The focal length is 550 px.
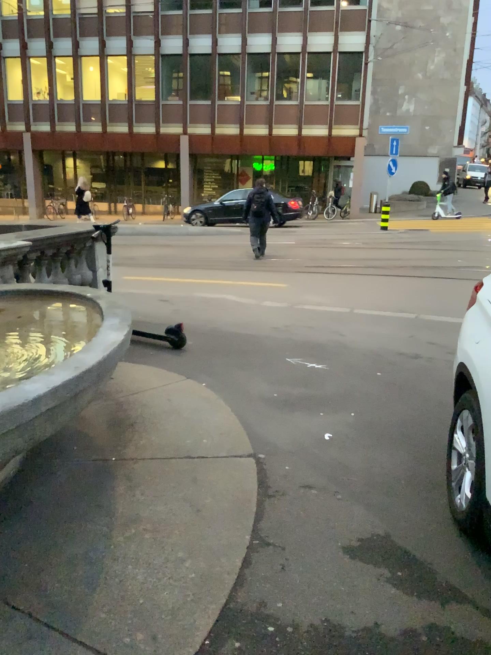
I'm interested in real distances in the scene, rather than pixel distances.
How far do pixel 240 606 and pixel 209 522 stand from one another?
540 millimetres

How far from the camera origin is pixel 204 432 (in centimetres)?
348

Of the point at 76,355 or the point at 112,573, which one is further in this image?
the point at 76,355

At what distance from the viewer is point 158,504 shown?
8.80 ft

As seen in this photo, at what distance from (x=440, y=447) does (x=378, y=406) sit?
64 cm

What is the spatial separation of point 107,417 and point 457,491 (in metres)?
2.17

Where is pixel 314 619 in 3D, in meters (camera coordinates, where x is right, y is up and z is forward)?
(0.26, -1.10, 2.01)

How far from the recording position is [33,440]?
2.20 metres

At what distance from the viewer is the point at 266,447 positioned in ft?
10.8

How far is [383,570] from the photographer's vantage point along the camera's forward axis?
227 centimetres

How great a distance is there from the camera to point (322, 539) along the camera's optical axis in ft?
8.07

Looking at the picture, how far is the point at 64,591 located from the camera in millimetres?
2100

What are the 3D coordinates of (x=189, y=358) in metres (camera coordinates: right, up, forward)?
(-0.49, -0.34, 4.87)

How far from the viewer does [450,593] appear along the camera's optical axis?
2156 millimetres

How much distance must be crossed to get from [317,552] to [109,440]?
1.49m

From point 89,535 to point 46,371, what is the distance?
2.58ft

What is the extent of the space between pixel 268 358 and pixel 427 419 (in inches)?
64.0

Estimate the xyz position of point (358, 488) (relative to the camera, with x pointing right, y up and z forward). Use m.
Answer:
(0.60, -0.89, 2.88)

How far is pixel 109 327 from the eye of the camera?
287cm
